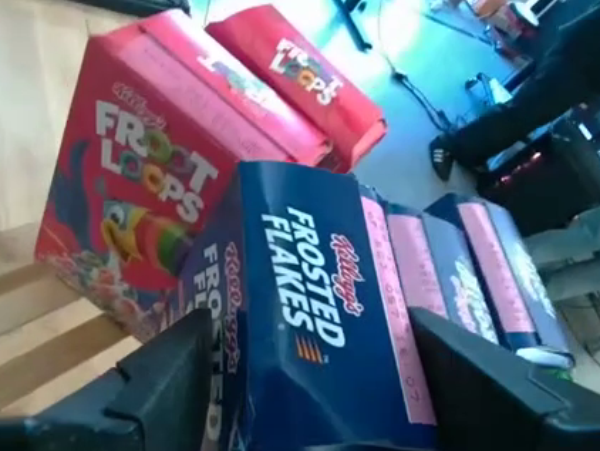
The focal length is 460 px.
Toward the blue cereal box at (322,424): does the red box at (255,33) go closer to the camera or farther from the camera?
Answer: closer
Which way — right or left — should the gripper move to back off from the red box at (255,33)?
Answer: right
If the robot picked up the blue cereal box at (322,424) and carried it over to the red box at (255,33), would it move up or down in the image?
Answer: up
